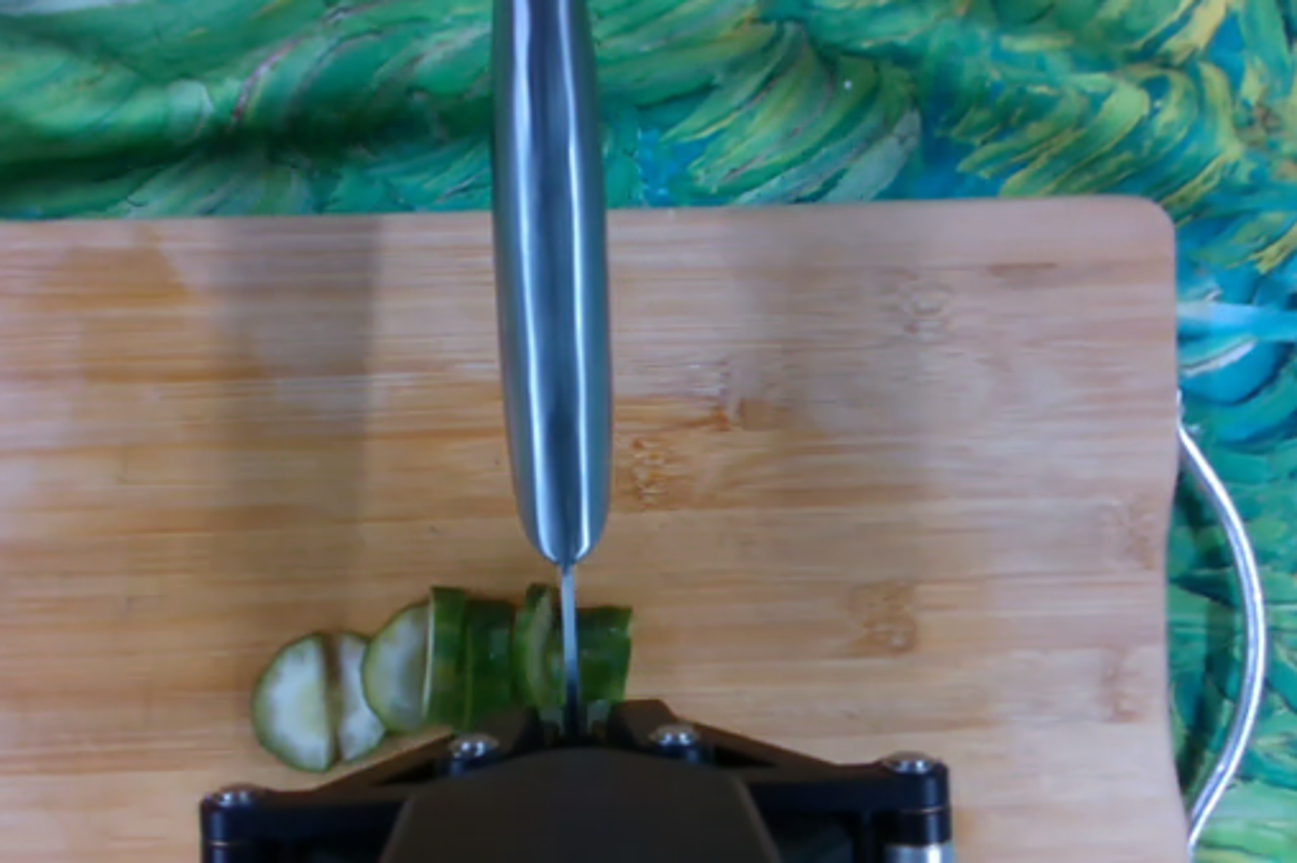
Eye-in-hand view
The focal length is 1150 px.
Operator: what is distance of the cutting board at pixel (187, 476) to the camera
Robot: 0.293m
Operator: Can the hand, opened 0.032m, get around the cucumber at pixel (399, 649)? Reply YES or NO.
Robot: YES
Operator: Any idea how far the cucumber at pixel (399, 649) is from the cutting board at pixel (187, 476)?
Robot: 0.069m
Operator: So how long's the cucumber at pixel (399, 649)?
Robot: 0.028m
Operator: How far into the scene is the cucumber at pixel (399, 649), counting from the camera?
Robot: 0.290m
